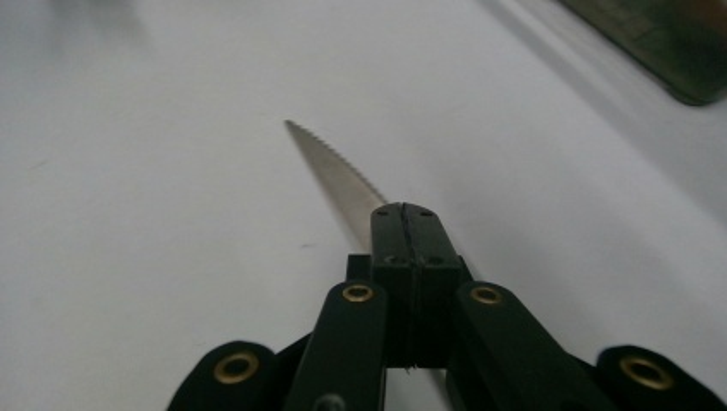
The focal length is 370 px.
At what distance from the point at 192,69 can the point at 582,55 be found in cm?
16.9

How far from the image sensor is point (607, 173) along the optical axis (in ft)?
0.430

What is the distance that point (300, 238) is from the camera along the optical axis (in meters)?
0.126

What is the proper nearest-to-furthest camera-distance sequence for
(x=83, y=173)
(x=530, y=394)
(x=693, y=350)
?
1. (x=530, y=394)
2. (x=693, y=350)
3. (x=83, y=173)

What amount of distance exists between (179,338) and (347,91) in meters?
0.109

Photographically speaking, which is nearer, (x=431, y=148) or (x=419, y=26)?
(x=431, y=148)

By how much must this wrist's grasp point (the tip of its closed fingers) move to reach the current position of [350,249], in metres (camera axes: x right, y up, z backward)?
(-0.013, -0.008, -0.010)

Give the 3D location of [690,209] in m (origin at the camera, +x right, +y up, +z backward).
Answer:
(0.109, -0.001, -0.124)

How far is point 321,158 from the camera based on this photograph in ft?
0.460

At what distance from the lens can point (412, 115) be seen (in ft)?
0.482

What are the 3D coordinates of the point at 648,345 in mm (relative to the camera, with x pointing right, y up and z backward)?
(81, -40, -105)

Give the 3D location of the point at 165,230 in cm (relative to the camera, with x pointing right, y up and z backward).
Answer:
(-6.9, -0.9, -13.0)

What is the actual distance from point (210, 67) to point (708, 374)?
0.675 feet

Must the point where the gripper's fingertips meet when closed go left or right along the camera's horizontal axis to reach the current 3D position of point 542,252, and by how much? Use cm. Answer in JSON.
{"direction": "right", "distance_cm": 4.9}

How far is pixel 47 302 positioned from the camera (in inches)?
4.75

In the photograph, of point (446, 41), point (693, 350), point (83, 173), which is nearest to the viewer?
point (693, 350)

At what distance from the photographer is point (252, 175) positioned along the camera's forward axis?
0.454 ft

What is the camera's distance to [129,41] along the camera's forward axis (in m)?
0.177

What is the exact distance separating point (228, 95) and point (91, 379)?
112mm

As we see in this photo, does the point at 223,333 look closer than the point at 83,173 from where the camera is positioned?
Yes

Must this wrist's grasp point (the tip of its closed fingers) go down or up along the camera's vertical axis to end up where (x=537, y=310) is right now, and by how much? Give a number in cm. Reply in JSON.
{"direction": "down", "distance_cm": 2.5}

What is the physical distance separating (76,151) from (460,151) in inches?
5.97

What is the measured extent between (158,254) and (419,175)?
0.309 ft

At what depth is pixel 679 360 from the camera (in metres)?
0.103

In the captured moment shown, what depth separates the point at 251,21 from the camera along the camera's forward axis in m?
0.179

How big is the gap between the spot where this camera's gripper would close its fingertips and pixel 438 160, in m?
0.039
